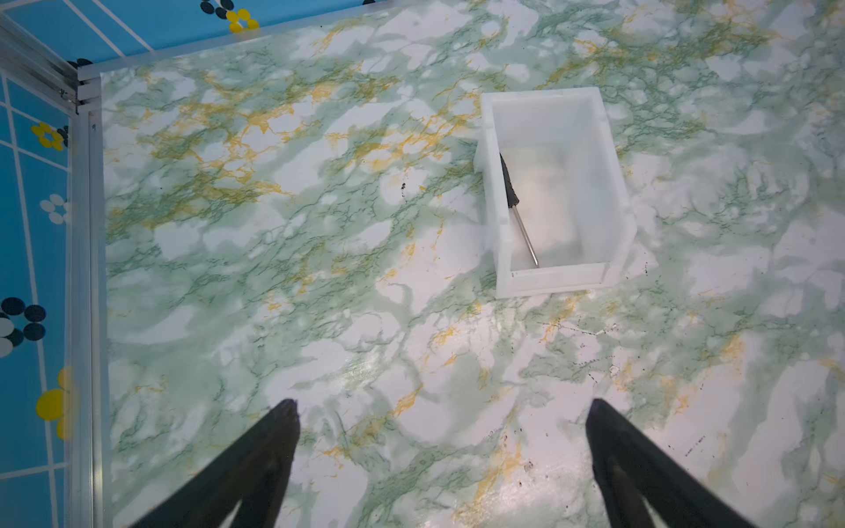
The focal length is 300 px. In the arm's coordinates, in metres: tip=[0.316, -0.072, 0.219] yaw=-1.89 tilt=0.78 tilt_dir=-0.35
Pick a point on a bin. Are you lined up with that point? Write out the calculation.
Bin: at (553, 278)
Going straight down, the gripper lands at: (428, 370)
Gap right in the image ≈ 0.116 m
Gap up in the image ≈ 0.077 m
Image right, in the arm's axes = (cos(yaw), sin(yaw)) = (cos(-1.89), sin(-1.89)) = (-0.314, -0.949)
Image up, in the arm's axes = (-sin(yaw), cos(yaw)) = (0.949, -0.314)
Move = gap right * image right + gap up * image up = 0.116 * (-0.314, -0.949) + 0.077 * (0.949, -0.314) = (0.037, -0.134) m
Target = tip + move = (0.316, -0.072) + (0.037, -0.134) = (0.353, -0.206) m
Length of the move = sqrt(0.037^2 + (-0.134)^2) = 0.139 m
Lined up (within 0.02 m)? 0.139 >= 0.02, so no
